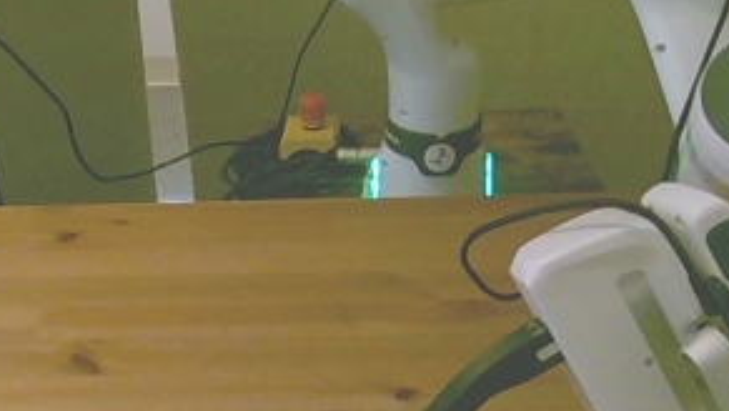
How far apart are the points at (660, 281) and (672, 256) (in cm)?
1.7
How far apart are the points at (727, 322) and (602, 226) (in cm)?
8.3
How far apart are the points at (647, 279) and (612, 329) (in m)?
0.031
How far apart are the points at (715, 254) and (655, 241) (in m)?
0.029
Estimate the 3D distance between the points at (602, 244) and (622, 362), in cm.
6.4
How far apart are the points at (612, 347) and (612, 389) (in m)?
0.023
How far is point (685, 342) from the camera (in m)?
0.503
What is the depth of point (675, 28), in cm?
66.7
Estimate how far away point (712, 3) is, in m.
0.662
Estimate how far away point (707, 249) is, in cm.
47.6
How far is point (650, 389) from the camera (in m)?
0.505
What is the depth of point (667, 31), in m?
0.668
